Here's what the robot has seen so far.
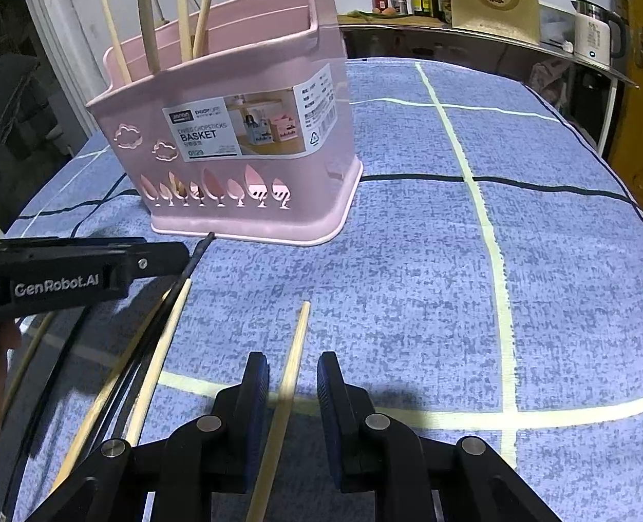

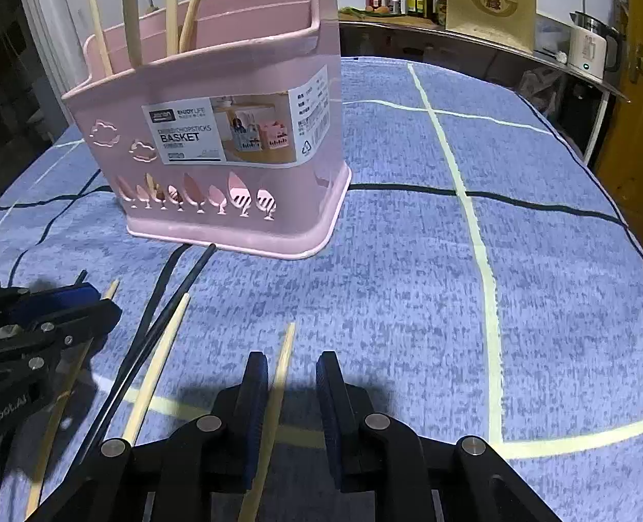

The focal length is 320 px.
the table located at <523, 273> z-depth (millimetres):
147
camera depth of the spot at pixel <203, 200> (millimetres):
157
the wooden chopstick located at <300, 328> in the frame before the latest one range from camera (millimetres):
138
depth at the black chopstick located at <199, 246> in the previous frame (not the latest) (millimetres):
184
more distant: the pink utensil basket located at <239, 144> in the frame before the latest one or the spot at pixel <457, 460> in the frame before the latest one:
pink utensil basket located at <239, 144> in the frame before the latest one
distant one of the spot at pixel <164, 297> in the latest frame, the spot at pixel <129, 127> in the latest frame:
spot at pixel <164, 297> in the latest frame
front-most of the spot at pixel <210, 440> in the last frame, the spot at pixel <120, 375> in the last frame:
spot at pixel <210, 440> in the last frame
